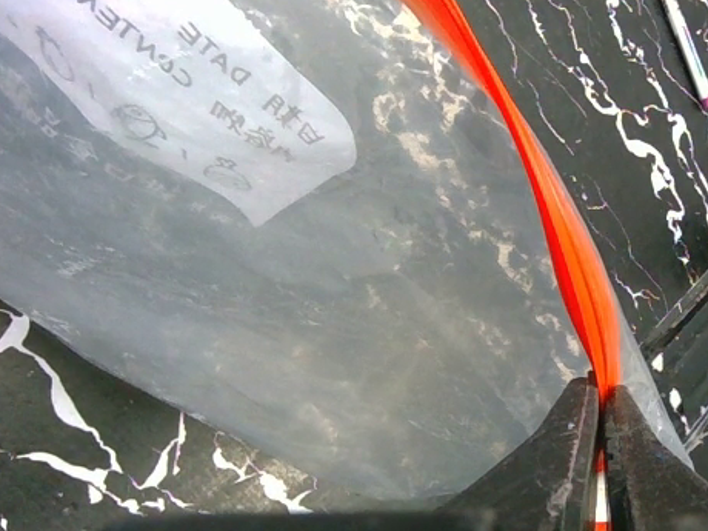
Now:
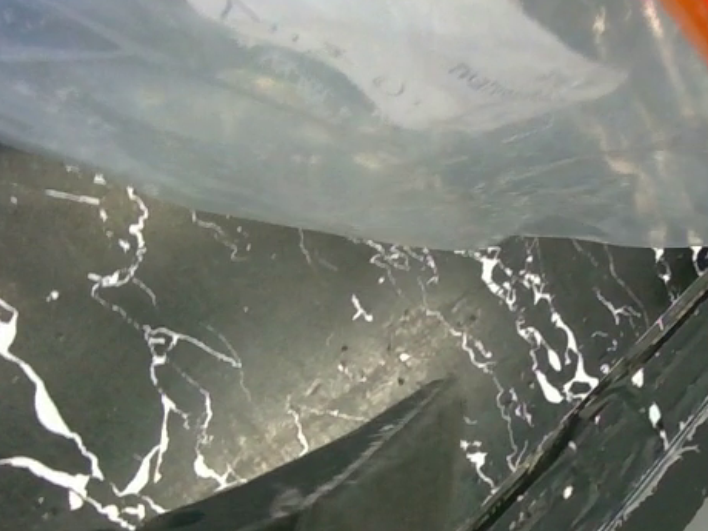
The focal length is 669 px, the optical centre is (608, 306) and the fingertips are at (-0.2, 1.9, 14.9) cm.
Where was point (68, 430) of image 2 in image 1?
[85, 424]
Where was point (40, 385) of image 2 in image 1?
[56, 379]
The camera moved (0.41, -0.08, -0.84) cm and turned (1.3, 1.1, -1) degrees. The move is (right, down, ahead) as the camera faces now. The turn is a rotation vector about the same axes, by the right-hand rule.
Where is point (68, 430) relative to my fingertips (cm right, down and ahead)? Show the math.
Match in image 1: (85, 424)
Lens distortion: small
With the camera's turn undone = (85, 424) rotated by (-1.3, -1.1, 1) degrees = (60, 432)
Parallax in x = 60 - 68 = -8 px, too small to triangulate
Depth ≈ 26.5 cm
Right of the camera ≈ -21.8 cm
Down from the camera ≈ 5.0 cm
From the fingertips = (right, down, depth) - fingertips = (-21.8, 5.0, 26.5) - (-0.2, 1.9, 14.9) = (-21.6, 3.1, 11.6) cm
Would the fingertips close on that exact spot? no
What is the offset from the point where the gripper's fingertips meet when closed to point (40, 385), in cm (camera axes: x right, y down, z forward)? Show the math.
Match in image 1: (56, 379)
Lens distortion: small
With the camera's turn undone = (56, 379) rotated by (-1.3, -1.1, 1) degrees = (31, 386)
Parallax in x = 31 - 40 = -9 px, too small to triangulate
Depth ≈ 26.1 cm
Right of the camera ≈ -22.6 cm
Down from the camera ≈ 3.1 cm
From the fingertips = (right, down, depth) - fingertips = (-22.6, 3.1, 26.1) - (-0.2, 1.9, 14.9) = (-22.4, 1.2, 11.2) cm
Would the fingertips close on that exact spot? no
